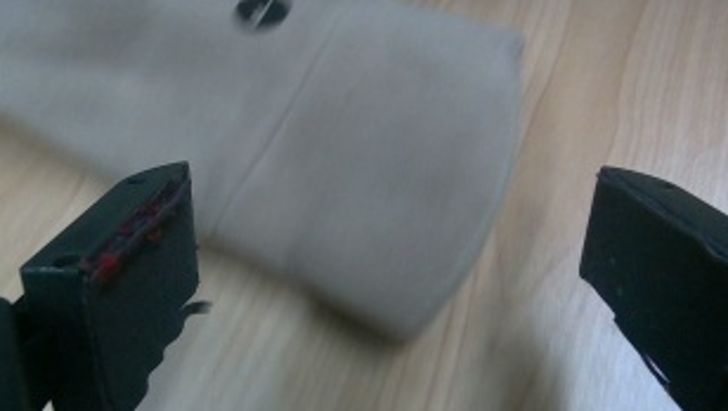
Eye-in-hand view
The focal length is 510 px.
Prompt: Which is nearest the camera out of the spot at (670, 268) and the spot at (343, 350)?
Response: Going with the spot at (670, 268).

Prompt: In the actual world, the spot at (343, 350) is how far from the spot at (429, 301) in centimetres?
Response: Roughly 2.4 centimeters.

Prompt: Of the two, the spot at (492, 5) and the spot at (301, 199), which one is farther back?
Response: That would be the spot at (492, 5).

